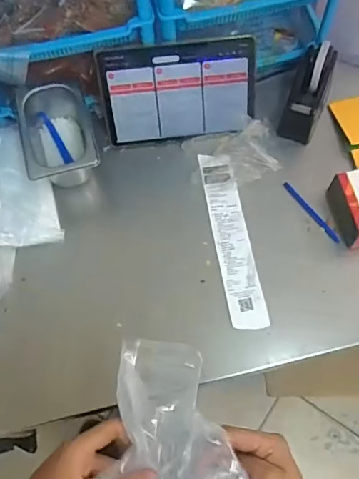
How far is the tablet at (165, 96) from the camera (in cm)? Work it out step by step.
Edges: (100, 94), (255, 77)
Real size parallel to the image plane ≈ 25.8 cm
Size in pixels = √((255 − 100)² + (94 − 77)²) = 156 px
Focal length ≈ 470 px
Depth = focal length × real size / size in pixels = 470 × 25.8 / 156 = 77.7 cm
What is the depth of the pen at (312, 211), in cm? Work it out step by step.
Edges: (283, 183), (339, 242)
Real size parallel to the image plane ≈ 13.6 cm
Size in pixels = √((339 − 283)² + (242 − 183)²) = 81 px
Depth = focal length × real size / size in pixels = 470 × 13.6 / 81 = 78.9 cm
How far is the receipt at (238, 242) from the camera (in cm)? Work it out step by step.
Edges: (209, 155), (252, 329)
Real size parallel to the image plane ≈ 29.0 cm
Size in pixels = √((252 − 209)² + (329 − 155)²) = 179 px
Depth = focal length × real size / size in pixels = 470 × 29.0 / 179 = 76.1 cm
